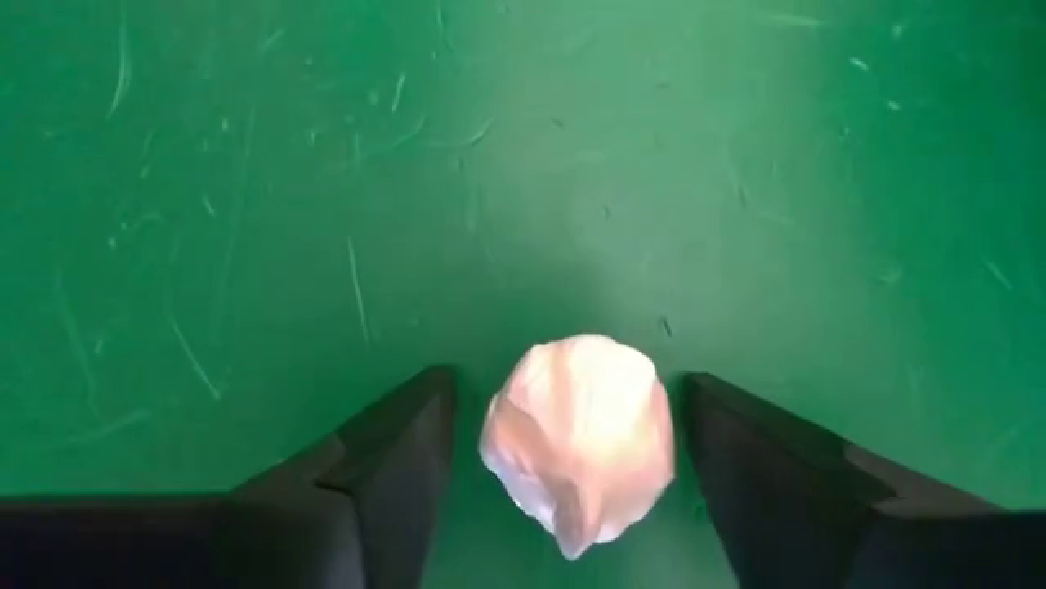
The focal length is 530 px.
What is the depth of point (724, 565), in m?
0.103
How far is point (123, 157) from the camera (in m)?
0.111
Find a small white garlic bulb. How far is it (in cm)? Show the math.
Position in the image: (581, 440)
Endpoints: (517, 364), (653, 505)
Size in pixels = √((653 − 517)² + (505 − 364)²) = 196 px
Actual size ≈ 3.2 cm
Distance from the camera = focal length × actual size / size in pixels = 530 × 3.2 / 196 = 8.7 cm
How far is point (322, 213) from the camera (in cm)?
10.9
